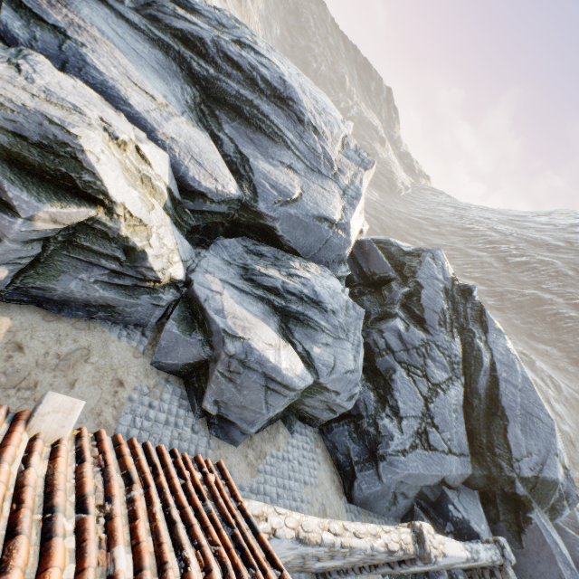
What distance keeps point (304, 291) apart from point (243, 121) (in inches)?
304

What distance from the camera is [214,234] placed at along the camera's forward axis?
10.7 metres

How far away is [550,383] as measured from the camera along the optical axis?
45.8 metres

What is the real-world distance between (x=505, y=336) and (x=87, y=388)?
1754cm

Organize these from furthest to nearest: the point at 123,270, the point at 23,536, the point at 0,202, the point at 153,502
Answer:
the point at 123,270
the point at 0,202
the point at 153,502
the point at 23,536

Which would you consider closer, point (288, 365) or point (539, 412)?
point (288, 365)

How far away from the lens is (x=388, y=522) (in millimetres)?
11102

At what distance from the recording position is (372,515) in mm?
10633

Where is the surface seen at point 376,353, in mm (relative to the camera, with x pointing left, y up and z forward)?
(-3576, -2613, 11859)

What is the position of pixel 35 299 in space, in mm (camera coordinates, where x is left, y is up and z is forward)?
(5400, -221, 6160)

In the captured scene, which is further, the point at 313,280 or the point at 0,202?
the point at 313,280

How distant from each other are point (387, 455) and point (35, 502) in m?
10.5

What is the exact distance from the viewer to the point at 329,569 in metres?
7.20

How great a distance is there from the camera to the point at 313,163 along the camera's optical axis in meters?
13.0

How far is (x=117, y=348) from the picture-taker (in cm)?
703

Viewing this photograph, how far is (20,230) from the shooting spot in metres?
4.66

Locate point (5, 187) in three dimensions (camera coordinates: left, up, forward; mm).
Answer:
(4412, 1583, 4504)

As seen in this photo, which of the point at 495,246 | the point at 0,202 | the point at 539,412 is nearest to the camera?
the point at 0,202

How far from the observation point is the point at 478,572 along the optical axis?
32.4 feet

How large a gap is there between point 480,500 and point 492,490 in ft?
2.43

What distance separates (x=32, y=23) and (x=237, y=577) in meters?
12.0

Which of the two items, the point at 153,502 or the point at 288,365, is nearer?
the point at 153,502

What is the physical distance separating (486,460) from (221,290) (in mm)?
12910
